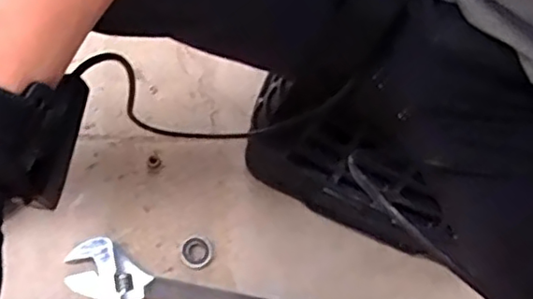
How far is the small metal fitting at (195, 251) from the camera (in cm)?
67.8
